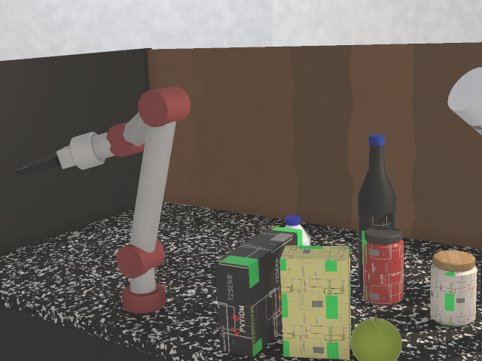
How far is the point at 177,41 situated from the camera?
3355mm

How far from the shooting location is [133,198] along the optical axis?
2.06 meters

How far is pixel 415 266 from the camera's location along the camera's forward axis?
149.0 cm

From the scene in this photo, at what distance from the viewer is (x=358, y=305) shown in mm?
1305

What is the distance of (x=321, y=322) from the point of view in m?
1.10

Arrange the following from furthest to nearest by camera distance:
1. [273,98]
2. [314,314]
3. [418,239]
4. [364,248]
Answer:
[273,98] > [418,239] > [364,248] > [314,314]

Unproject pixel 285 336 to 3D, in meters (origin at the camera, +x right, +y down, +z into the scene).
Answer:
(0.070, 0.249, 1.113)

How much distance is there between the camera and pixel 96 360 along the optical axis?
6.562ft

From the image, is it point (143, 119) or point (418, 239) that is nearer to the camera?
point (143, 119)

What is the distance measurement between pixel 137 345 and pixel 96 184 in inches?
31.06

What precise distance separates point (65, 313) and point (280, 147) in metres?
0.75

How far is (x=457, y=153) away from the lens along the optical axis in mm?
1564

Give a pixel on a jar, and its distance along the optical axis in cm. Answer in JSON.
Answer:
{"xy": [453, 288], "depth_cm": 117.7}

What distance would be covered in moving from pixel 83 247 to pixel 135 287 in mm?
455

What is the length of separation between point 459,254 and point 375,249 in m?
0.15

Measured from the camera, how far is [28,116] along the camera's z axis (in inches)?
68.37

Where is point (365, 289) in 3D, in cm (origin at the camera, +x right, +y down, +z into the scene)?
(23.4, 20.5, 131.2)

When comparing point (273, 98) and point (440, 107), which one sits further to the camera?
point (273, 98)
